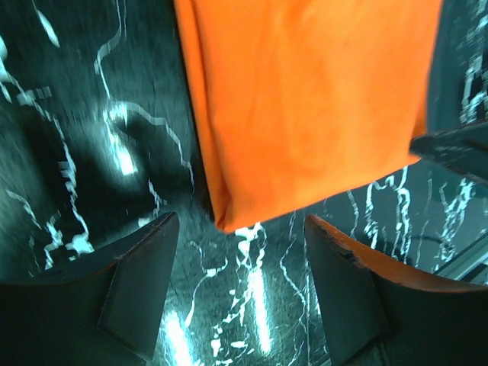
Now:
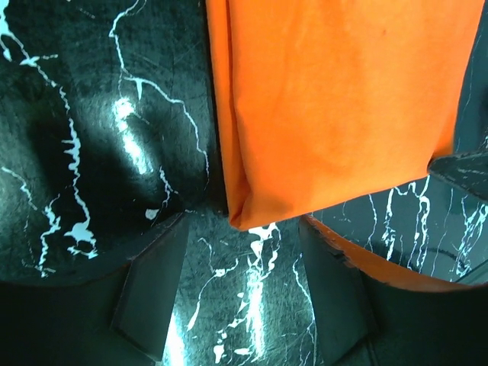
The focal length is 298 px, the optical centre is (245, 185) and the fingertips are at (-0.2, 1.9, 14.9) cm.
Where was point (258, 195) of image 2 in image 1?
[239, 200]
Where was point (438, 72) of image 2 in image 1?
[401, 75]
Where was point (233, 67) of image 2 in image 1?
[208, 87]
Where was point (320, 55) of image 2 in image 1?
[287, 69]
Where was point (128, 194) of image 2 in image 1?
[121, 207]
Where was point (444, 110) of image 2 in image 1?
[411, 109]
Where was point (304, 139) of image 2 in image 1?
[278, 146]
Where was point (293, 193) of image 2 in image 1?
[271, 195]
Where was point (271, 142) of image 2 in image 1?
[247, 151]
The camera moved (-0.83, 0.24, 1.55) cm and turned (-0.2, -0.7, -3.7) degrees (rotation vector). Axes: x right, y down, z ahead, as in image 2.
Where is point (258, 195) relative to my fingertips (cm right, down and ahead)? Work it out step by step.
In image 1: (239, 200)
Lens distortion: small
Corrected for the turn = (239, 200) rotated by (0.2, 0.7, 3.7) degrees = (242, 199)
Shift in x = 242 - 258 = -16 px
Pixels from centre = 242 - 245 = -3 px
Depth = (focal length * move right - pixels from centre * move ahead) / shift = (298 * (-0.83) - (-3) * 1.55) / (-16) = (-247.34 - (-4.65)) / (-16) = -242.69 / (-16) = 15.2 cm
Right of the camera = (x - centre x) * depth / focal length = (258 - 245) * 15.2 / 298 = 0.7 cm
Down from the camera = (y - centre y) * depth / focal length = (195 - 185) * 15.2 / 298 = 0.5 cm
Offset = (right, down, depth) - fingertips = (0.7, 0.5, 15.2) - (-0.2, 1.9, 14.9) = (0.9, -1.4, 0.3) cm
Between the fingers? maybe
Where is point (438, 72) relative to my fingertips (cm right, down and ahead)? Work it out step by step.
In image 1: (401, 75)
Lens distortion: small
Corrected for the turn = (401, 75) rotated by (0.2, 0.7, 3.7) degrees = (413, 84)
Shift in x = 413 - 438 = -25 px
Pixels from centre = 413 - 245 = 168 px
Depth = (focal length * move right - pixels from centre * move ahead) / shift = (298 * (-0.83) - 168 * 1.55) / (-25) = (-247.34 - 260.4) / (-25) = -507.74 / (-25) = 20.3 cm
Right of the camera ~ 13.3 cm
Down from the camera ~ -7.8 cm
Offset = (right, down, depth) - fingertips = (13.3, -7.8, 20.3) - (-0.2, 1.9, 14.9) = (13.5, -9.7, 5.4) cm
Between the fingers? no
